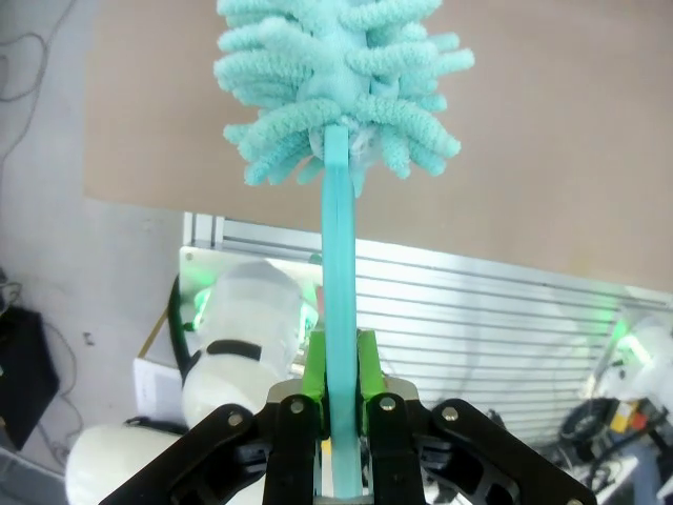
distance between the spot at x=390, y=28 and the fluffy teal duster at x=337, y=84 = 3.1 cm
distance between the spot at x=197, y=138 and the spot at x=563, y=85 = 41.1 cm
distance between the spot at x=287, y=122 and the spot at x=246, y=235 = 38.3 cm
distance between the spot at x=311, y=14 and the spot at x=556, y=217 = 43.2 cm
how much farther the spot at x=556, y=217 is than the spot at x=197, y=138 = 9.1 cm
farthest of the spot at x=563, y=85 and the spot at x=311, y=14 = the spot at x=563, y=85
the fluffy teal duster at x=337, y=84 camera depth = 11.4 cm
